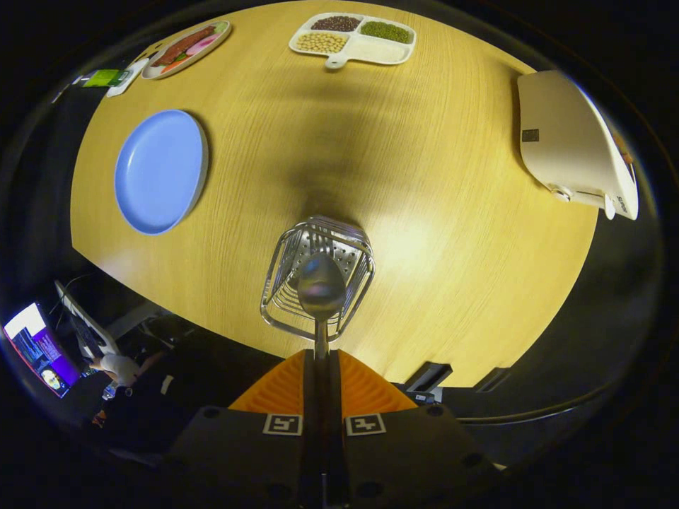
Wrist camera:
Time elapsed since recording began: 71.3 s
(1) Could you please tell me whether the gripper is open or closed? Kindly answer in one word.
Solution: Closed
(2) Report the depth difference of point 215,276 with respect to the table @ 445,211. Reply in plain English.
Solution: Along the optical axis, point 215,276 is offset behind the table @ 445,211 by 5.7 cm.
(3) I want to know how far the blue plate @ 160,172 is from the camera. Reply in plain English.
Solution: In camera coordinates, the blue plate @ 160,172 has a depth of 24.3 cm.
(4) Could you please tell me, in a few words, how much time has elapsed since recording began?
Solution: 71.3 s
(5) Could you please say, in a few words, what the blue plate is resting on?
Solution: On the wooden table
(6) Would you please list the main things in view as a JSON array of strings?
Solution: ["table", "blue plate", "divided white tray", "oval plate", "white appliance", "metal cutlery holder", "spoon", "fork", "gripper", "screen"]
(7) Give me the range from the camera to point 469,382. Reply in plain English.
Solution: In camera coordinates, point 469,382 has a depth of 31.8 cm.
